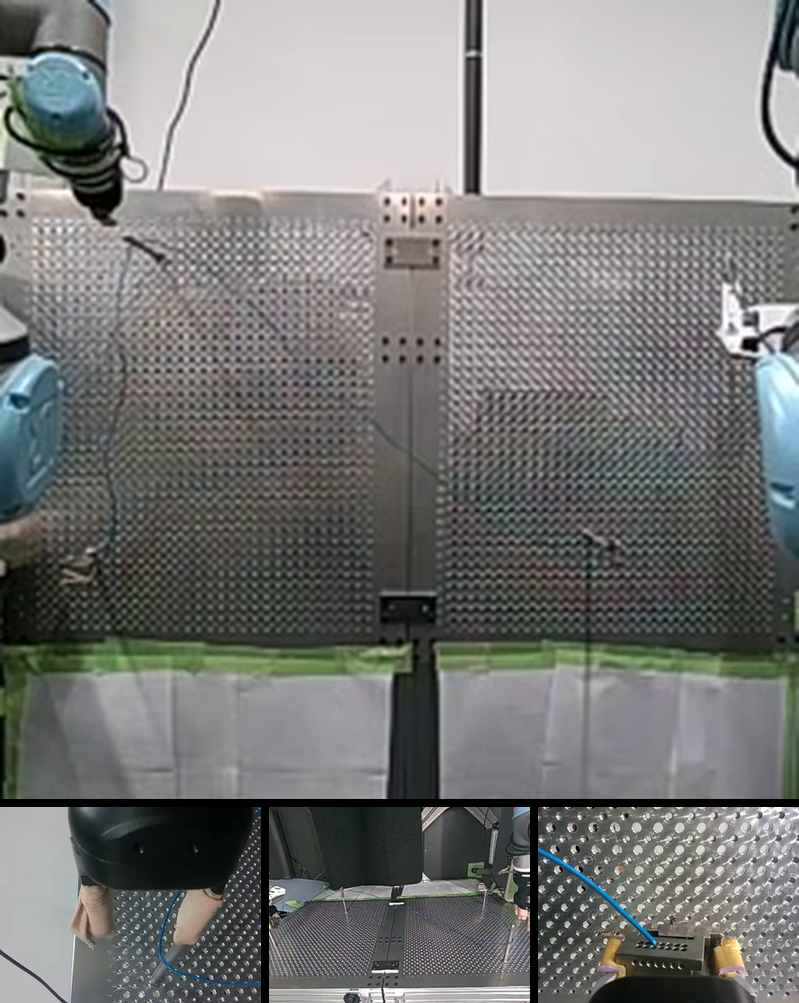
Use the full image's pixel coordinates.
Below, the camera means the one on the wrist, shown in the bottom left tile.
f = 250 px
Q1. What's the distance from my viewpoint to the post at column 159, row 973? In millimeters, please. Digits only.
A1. 305

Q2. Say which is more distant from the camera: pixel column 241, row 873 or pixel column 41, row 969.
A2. pixel column 241, row 873

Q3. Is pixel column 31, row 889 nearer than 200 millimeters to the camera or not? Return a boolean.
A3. false

